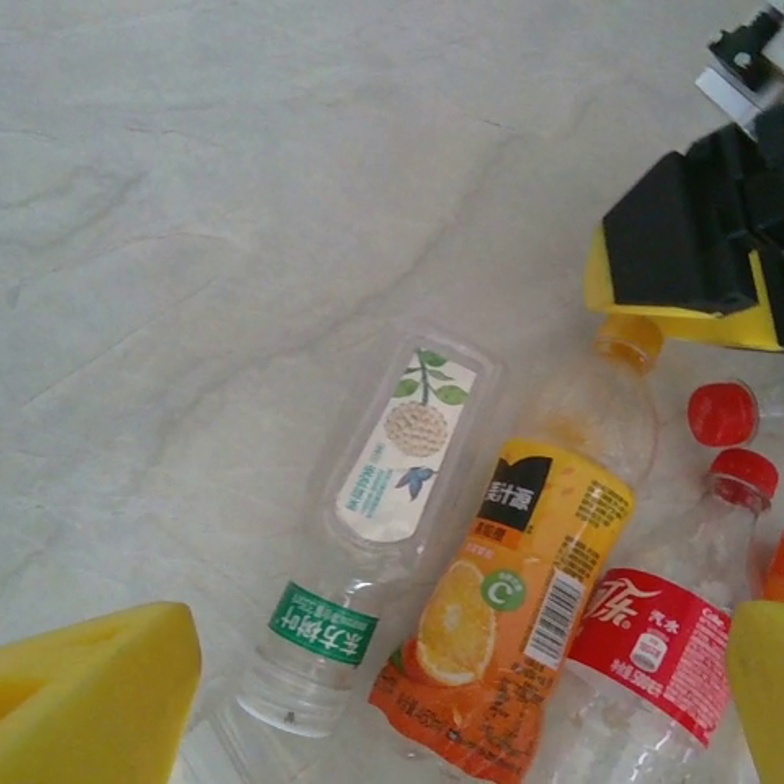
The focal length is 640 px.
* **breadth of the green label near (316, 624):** 0.7 inches
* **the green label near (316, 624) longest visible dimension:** 1.5 inches
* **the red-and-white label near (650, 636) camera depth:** 9.7 inches
